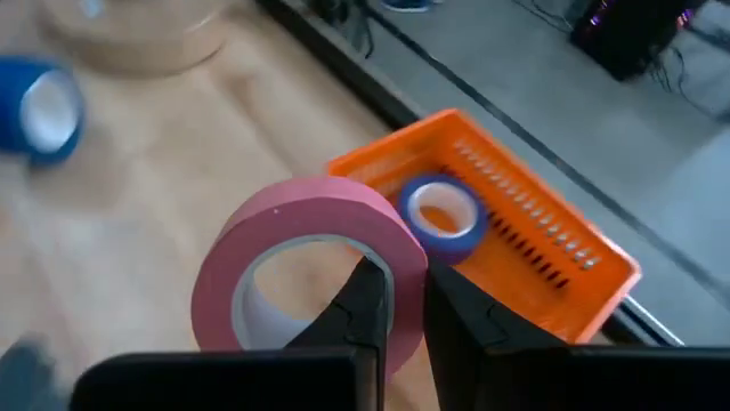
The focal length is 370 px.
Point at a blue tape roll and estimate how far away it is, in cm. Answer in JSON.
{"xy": [439, 192], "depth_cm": 26.1}
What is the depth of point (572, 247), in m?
0.225
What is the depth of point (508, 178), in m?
0.243
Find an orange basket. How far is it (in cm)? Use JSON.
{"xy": [545, 264], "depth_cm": 24.4}
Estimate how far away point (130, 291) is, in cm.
20.5
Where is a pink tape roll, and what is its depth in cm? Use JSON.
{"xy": [315, 209], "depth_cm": 8.6}
